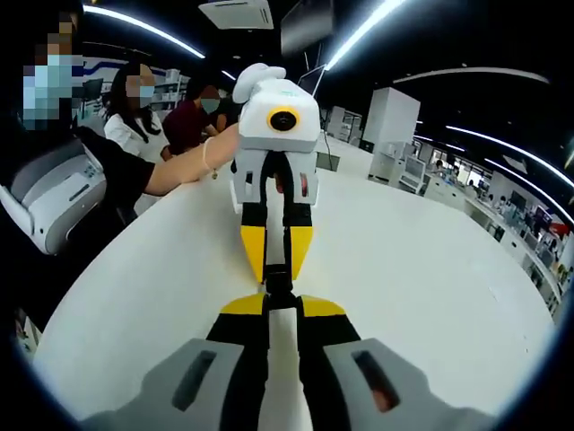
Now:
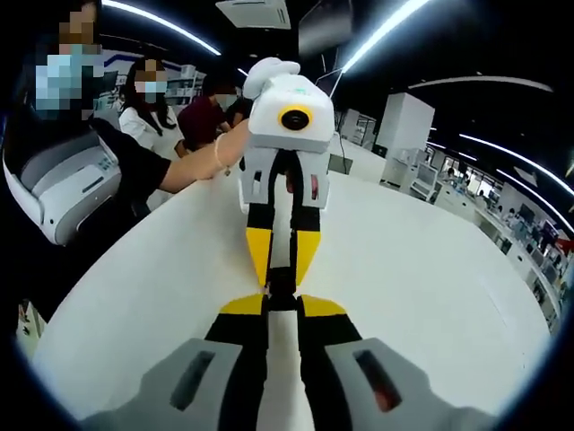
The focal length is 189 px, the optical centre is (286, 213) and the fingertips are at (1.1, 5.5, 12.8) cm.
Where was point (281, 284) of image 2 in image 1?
[277, 280]
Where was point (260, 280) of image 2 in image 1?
[257, 278]
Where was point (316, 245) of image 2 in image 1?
[308, 240]
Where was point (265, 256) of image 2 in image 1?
[260, 253]
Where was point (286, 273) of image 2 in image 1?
[282, 270]
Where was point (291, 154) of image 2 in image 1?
[280, 155]
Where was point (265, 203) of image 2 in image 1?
[257, 202]
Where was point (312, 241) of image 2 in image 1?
[305, 237]
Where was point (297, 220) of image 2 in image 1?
[289, 217]
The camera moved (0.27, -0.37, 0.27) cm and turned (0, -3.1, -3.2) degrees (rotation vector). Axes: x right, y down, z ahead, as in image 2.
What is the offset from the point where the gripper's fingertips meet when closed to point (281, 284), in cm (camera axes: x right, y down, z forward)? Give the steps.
Same point in image 1: (277, 280)
Lens distortion: small
Without the rotation = (277, 280) rotated by (0, 3.1, 3.2) degrees = (284, 280)
Shift in y = 280 - 284 = -4 px, too small to triangulate
Depth by eye ≈ 14.2 cm
Right of the camera ≈ -0.4 cm
Down from the camera ≈ 5.6 cm
From the fingertips = (right, down, depth) - fingertips = (-0.4, 5.6, 14.2) - (1.1, 5.5, 12.8) = (-1.5, 0.1, 1.4) cm
Between the fingers? maybe
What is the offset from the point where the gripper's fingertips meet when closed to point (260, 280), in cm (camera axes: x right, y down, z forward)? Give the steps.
Same point in image 1: (257, 278)
Lens distortion: small
Without the rotation = (257, 278) rotated by (0, 3.1, 3.2) degrees = (264, 276)
Shift in x = 264 - 260 = 4 px, too small to triangulate
Depth by eye ≈ 14.9 cm
Right of the camera ≈ -2.2 cm
Down from the camera ≈ 5.6 cm
From the fingertips = (right, down, depth) - fingertips = (-2.2, 5.6, 14.9) - (1.1, 5.5, 12.8) = (-3.3, 0.1, 2.1) cm
Between the fingers? no
